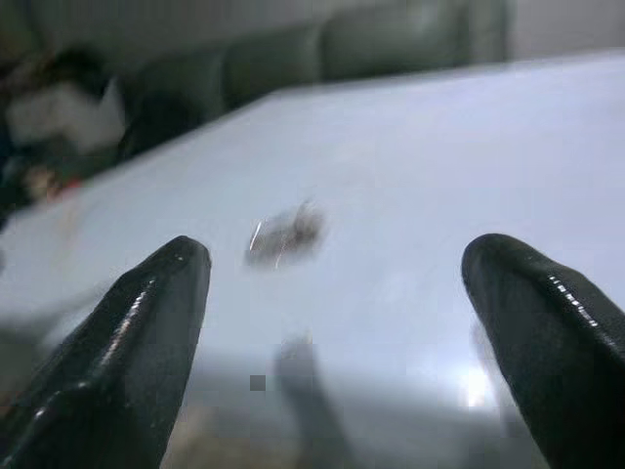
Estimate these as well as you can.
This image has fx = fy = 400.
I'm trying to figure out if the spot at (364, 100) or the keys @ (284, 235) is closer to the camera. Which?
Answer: The keys @ (284, 235).
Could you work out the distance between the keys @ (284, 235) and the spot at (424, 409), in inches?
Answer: 5.5 inches.
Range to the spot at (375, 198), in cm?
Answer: 27.7 centimeters.
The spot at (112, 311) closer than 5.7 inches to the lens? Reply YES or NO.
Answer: YES.
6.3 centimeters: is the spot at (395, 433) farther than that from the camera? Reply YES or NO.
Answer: YES.
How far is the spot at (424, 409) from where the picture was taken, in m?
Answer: 0.128 meters.
